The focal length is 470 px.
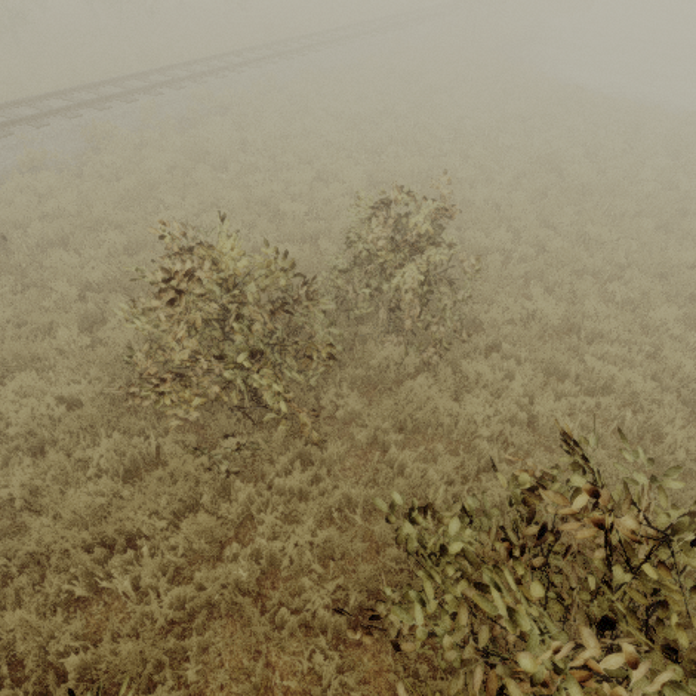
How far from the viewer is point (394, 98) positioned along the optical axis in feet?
59.5

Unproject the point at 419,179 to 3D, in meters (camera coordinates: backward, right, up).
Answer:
(-12.66, 1.88, 4.35)

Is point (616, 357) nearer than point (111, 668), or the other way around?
point (111, 668)

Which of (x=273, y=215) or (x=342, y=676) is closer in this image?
(x=342, y=676)

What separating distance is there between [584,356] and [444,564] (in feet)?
17.9

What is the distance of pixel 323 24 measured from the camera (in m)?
27.1

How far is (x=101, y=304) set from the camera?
8102mm

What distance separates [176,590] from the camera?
4.52 meters

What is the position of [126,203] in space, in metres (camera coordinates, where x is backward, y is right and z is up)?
(-10.70, -4.88, 3.15)

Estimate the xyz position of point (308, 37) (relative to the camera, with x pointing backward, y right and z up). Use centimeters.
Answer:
(-2364, -187, 1476)

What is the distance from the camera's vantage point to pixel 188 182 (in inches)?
441

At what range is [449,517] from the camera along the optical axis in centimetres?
335

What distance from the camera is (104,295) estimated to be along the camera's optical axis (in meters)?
8.32

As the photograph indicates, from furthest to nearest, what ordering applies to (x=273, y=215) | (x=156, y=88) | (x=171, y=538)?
(x=156, y=88) → (x=273, y=215) → (x=171, y=538)

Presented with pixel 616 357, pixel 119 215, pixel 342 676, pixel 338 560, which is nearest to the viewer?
pixel 342 676

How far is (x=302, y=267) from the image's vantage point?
8910 mm

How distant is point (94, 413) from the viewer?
5.75 metres

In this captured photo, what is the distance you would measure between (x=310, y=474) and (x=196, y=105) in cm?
1359

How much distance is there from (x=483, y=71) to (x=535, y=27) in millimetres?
17625

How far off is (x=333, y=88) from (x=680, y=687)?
1907 cm

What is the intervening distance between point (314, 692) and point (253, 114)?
1477 cm

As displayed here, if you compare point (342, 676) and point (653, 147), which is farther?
point (653, 147)
